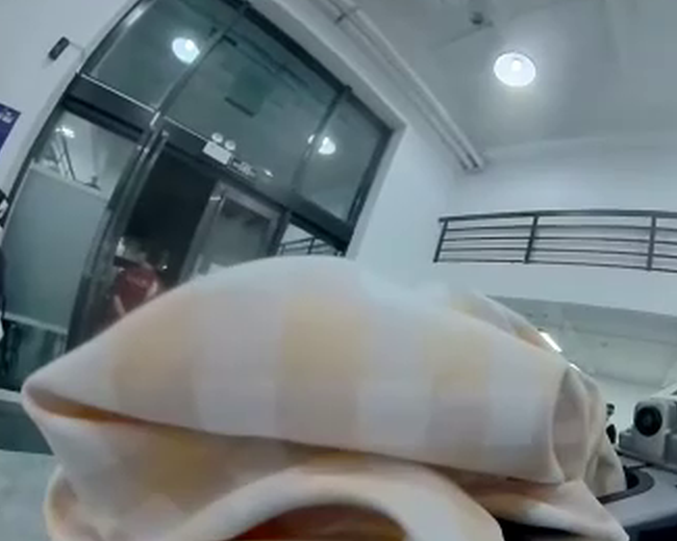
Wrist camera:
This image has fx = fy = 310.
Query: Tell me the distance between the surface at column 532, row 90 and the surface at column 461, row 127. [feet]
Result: 4.1
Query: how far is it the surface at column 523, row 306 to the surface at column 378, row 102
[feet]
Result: 11.2
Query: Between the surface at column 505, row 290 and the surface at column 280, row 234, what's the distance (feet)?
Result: 9.0
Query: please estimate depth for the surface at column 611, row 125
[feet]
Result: 10.5
